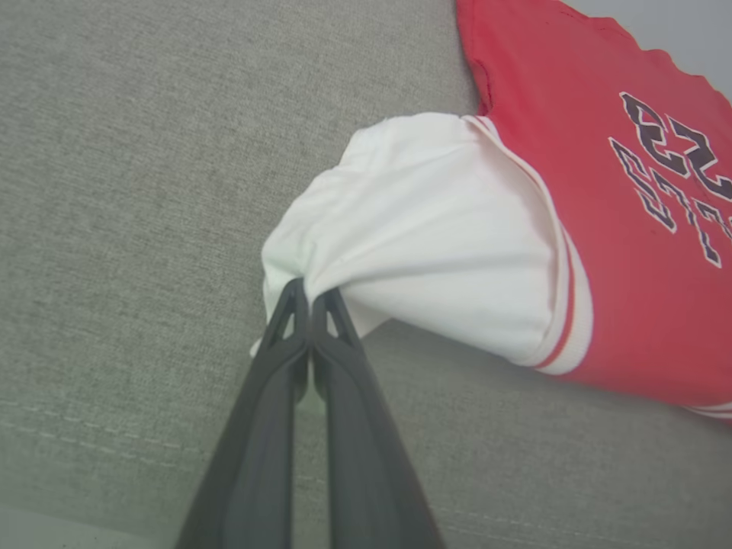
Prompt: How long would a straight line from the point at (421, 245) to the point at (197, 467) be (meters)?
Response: ~0.103 m

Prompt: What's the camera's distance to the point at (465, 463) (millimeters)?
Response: ~144 mm

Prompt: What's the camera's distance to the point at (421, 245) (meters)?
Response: ~0.131 m

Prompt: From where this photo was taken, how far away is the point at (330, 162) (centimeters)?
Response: ~16.3 cm

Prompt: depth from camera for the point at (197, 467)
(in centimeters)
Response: ~11.2 cm

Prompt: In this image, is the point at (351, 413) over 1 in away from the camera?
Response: yep

